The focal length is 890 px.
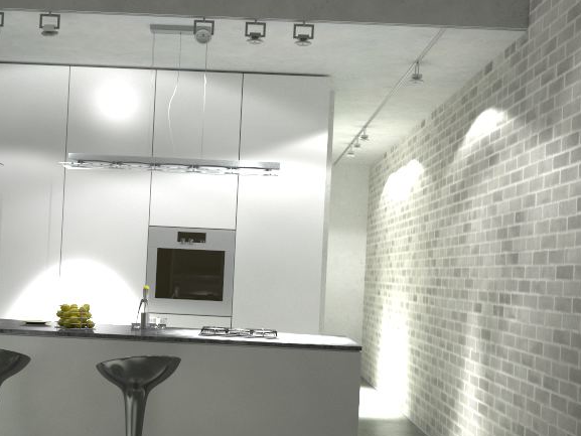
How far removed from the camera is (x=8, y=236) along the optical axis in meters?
7.06

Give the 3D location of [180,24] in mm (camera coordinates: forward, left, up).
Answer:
(5950, 730, 1278)

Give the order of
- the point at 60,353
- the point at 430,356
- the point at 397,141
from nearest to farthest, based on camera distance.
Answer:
the point at 60,353 → the point at 430,356 → the point at 397,141

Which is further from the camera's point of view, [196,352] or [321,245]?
[321,245]

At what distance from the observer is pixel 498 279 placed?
6122 millimetres

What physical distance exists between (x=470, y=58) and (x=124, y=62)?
2.65m

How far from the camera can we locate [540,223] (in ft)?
17.5

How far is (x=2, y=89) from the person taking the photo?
7135mm

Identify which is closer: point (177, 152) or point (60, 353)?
point (60, 353)

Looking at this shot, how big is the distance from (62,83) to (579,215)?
14.0 ft

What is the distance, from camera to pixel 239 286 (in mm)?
7131

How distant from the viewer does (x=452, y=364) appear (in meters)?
7.29

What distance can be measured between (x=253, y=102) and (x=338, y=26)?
150 cm

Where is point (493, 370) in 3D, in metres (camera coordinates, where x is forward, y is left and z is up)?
(6.10, -1.37, -1.03)

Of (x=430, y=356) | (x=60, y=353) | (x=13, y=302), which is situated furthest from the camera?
(x=430, y=356)

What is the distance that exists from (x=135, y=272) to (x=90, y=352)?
196 centimetres

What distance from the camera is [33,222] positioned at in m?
7.08

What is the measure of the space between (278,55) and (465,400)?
2.94 metres

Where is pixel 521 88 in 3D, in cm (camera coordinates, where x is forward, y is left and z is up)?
(590, -147, 83)

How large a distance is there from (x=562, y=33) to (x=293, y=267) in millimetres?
2858

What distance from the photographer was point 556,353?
4.94m

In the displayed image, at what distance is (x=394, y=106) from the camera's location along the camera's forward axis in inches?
335

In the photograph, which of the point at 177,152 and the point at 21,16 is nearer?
the point at 21,16
